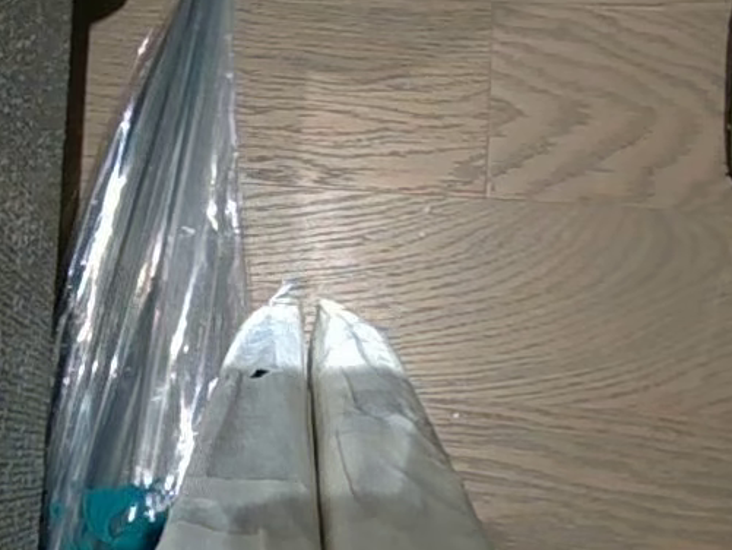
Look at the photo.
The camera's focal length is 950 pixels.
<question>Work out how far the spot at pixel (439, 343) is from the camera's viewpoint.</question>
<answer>Roughly 63.0 centimeters.</answer>
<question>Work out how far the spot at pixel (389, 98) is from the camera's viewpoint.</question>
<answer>Roughly 65.4 centimeters.</answer>
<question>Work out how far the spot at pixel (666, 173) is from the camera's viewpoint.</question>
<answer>Roughly 66.9 centimeters.</answer>
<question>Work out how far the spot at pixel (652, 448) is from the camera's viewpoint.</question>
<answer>Roughly 63.6 centimeters.</answer>
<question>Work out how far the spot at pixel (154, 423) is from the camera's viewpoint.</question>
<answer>Roughly 55.2 centimeters.</answer>
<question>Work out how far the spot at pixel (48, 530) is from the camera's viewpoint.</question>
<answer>Roughly 49.6 centimeters.</answer>
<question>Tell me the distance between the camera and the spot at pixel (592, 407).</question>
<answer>Roughly 63.5 centimeters.</answer>
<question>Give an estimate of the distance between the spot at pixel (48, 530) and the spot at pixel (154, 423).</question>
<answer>Roughly 9.0 centimeters.</answer>
